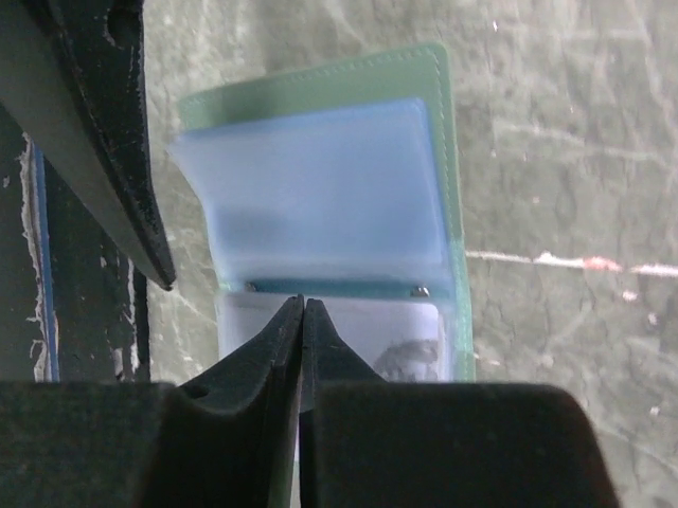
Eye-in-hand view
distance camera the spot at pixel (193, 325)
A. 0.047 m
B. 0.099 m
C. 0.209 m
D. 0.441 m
C

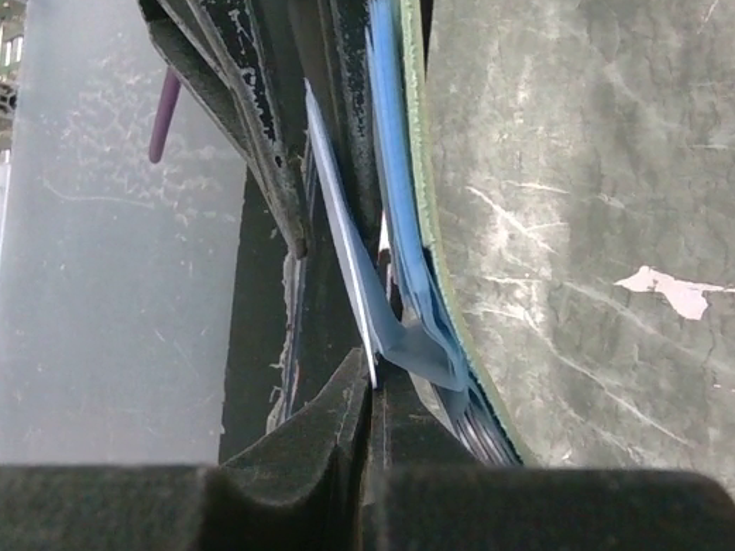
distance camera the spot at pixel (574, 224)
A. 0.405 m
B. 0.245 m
B

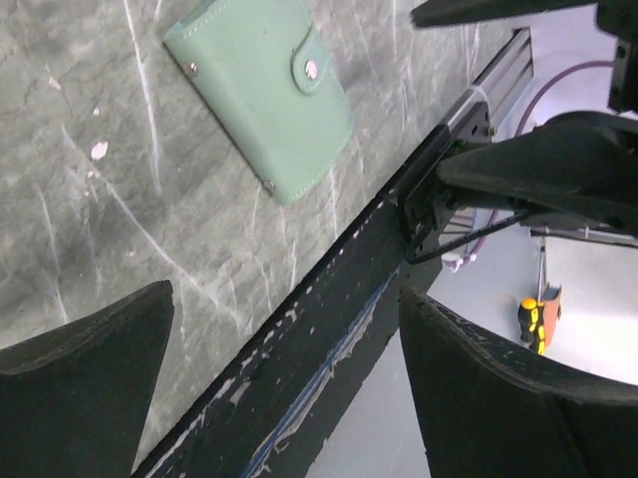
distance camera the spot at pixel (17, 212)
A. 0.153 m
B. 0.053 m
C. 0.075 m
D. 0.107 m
A

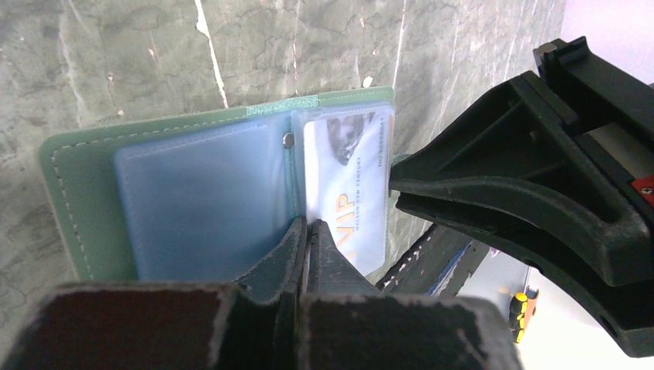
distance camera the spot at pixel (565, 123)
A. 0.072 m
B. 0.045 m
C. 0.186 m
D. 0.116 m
D

